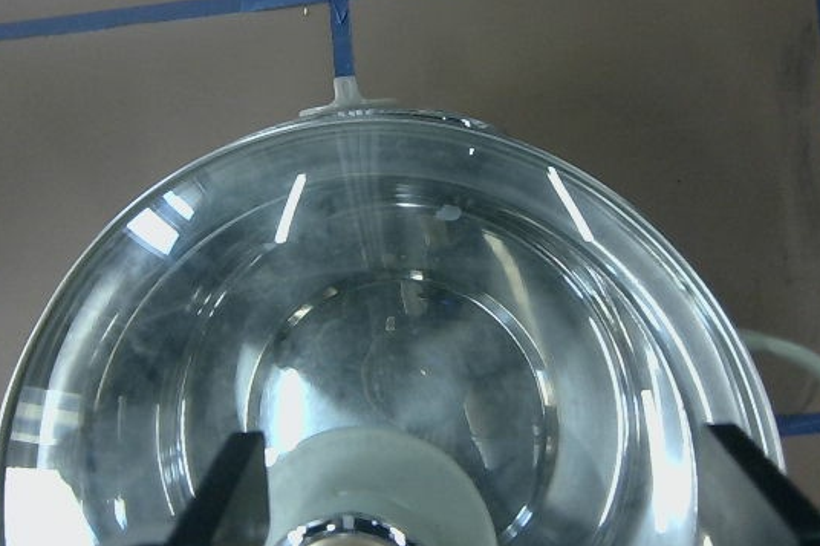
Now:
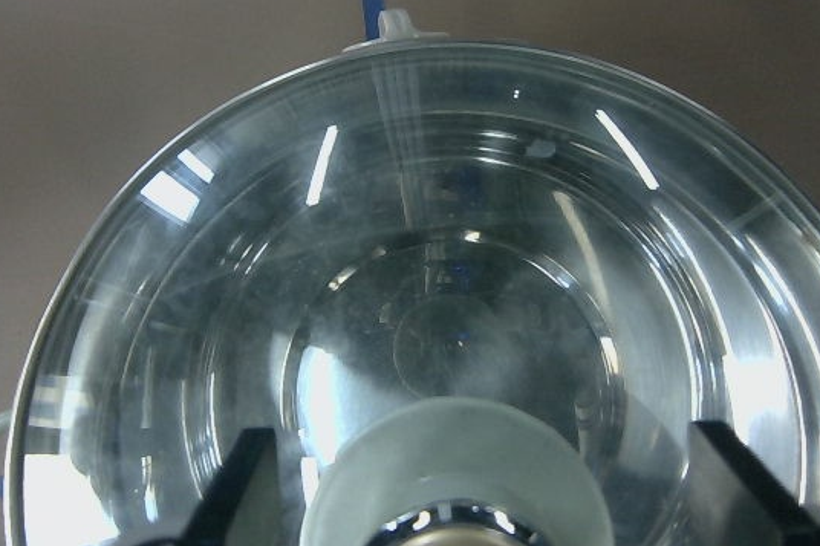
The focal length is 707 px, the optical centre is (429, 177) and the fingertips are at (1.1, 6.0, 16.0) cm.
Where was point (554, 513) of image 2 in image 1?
[444, 532]
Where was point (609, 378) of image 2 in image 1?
[544, 409]
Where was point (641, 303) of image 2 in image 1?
[574, 342]
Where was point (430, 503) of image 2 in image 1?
[337, 514]
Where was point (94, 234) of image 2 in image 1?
[80, 264]
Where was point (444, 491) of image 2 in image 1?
[351, 505]
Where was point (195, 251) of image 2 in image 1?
[172, 281]
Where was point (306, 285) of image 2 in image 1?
[273, 314]
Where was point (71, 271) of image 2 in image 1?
[56, 297]
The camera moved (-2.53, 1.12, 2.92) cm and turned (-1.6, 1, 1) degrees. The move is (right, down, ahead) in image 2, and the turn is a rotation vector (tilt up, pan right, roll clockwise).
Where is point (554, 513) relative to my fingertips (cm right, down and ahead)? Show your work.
Match in image 1: (444, 532)
Lens distortion: small
With the camera's turn undone = (444, 532) rotated by (1.6, -1, -1) degrees = (437, 507)
Shift in x = 437 - 554 = -117 px
Pixels from centre = 437 - 429 = 8 px
Depth = (focal length · move right - pixels from centre · move ahead) / shift = (707 · (-2.53) - 8 · 2.92) / (-117) = (-1788.71 - 23.36) / (-117) = -1812.07 / (-117) = 15.5 cm
Right of the camera = (x - centre x) · depth / focal length = (554 - 429) · 15.5 / 707 = 2.7 cm
Down from the camera = (y - centre y) · depth / focal length = (513 - 177) · 15.5 / 707 = 7.4 cm
From the fingertips = (right, down, depth) - fingertips = (2.7, 7.4, 15.5) - (1.1, 6.0, 16.0) = (1.6, 1.4, -0.5) cm
Between the fingers? maybe
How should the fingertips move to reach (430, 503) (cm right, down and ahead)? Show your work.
Match in image 1: (337, 514)
Lens distortion: small
With the camera's turn undone = (337, 514) rotated by (1.6, -1, -1) degrees = (331, 492)
Shift in x = 331 - 430 = -99 px
Pixels from centre = 331 - 429 = -98 px
Depth = (focal length · move right - pixels from centre · move ahead) / shift = (707 · (-2.53) - (-98) · 2.92) / (-99) = (-1788.71 - (-286.16)) / (-99) = -1502.55 / (-99) = 15.2 cm
Right of the camera = (x - centre x) · depth / focal length = (430 - 429) · 15.2 / 707 = 0.0 cm
Down from the camera = (y - centre y) · depth / focal length = (503 - 177) · 15.2 / 707 = 7.0 cm
From the fingertips = (right, down, depth) - fingertips = (0.0, 7.0, 15.2) - (1.1, 6.0, 16.0) = (-1.1, 1.0, -0.8) cm
Between the fingers? yes
